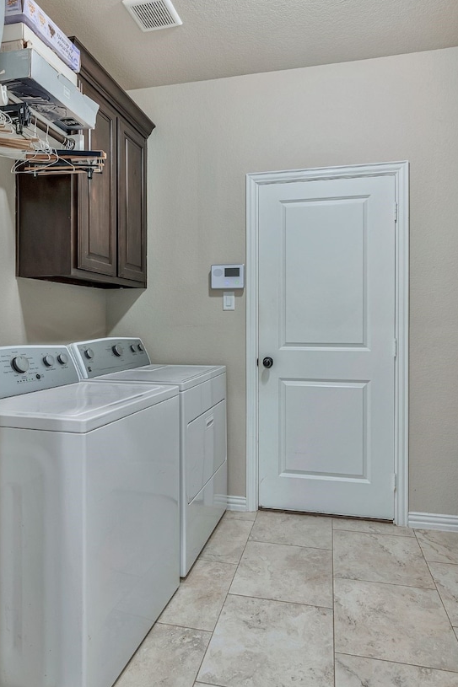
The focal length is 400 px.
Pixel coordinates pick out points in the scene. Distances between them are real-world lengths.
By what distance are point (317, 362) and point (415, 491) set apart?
2.96ft

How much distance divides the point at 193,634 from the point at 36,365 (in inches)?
46.3

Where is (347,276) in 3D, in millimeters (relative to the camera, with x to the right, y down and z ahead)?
(691, -392, 2326)

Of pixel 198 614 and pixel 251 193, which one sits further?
pixel 251 193

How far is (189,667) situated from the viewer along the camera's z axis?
137 centimetres

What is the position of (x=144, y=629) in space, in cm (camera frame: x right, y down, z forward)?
(-29, 100, 147)

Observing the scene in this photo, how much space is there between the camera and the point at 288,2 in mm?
1816

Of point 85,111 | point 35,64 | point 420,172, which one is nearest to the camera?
point 35,64

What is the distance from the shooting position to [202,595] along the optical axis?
173 cm

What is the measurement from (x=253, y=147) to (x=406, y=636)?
2.50 meters

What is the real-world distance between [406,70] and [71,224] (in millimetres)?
2026

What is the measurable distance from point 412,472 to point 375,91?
219 cm

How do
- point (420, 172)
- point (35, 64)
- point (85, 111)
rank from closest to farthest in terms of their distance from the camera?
point (35, 64), point (85, 111), point (420, 172)

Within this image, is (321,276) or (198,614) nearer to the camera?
(198,614)

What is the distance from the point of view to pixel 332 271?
2347 mm

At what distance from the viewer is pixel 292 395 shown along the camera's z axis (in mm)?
2453

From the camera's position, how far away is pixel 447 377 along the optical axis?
224 cm

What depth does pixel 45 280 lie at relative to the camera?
213 centimetres

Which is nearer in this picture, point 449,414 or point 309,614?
point 309,614

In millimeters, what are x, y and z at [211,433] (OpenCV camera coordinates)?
(-92, 474, 2173)

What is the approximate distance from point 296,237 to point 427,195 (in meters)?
0.76

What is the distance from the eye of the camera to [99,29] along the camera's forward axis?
1976 millimetres

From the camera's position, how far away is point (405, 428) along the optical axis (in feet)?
7.52
